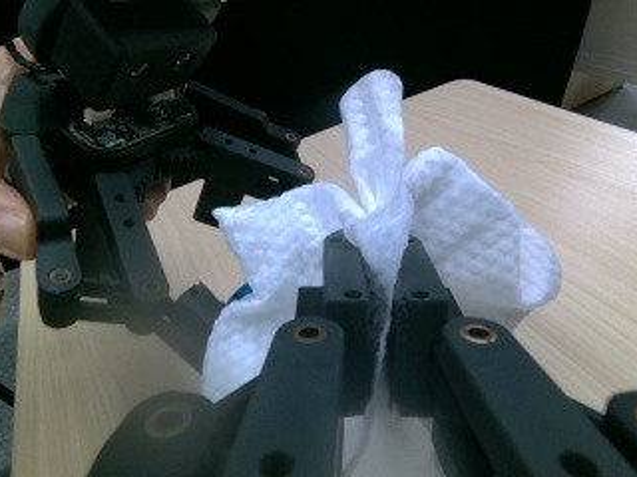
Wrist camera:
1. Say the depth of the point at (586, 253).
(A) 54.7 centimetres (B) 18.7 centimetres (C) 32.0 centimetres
C
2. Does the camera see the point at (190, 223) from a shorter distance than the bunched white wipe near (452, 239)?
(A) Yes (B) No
B
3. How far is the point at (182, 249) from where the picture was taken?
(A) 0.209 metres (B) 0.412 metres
B
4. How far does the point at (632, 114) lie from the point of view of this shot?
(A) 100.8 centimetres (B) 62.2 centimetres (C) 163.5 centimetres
C
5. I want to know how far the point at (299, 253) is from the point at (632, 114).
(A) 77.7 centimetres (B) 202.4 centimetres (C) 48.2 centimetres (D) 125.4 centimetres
B
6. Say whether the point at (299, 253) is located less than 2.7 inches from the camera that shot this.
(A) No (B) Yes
A
